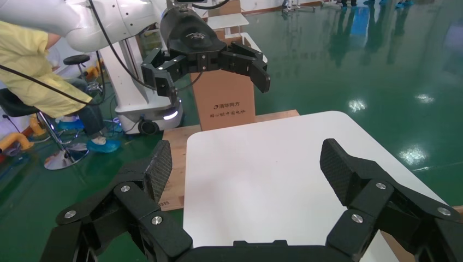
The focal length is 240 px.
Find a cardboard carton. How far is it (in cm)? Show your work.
Pixel: (225, 102)
Endpoints: (195, 103), (253, 93)
Apparent size = √((253 − 195)² + (103 − 93)²) = 59 px
Physical size ≈ 32.1 cm
Depth = focal length × physical size / apparent size = 240 × 32.1 / 59 = 130.6 cm
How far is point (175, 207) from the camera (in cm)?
124.2
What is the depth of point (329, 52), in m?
2.98
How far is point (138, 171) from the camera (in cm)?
11.1
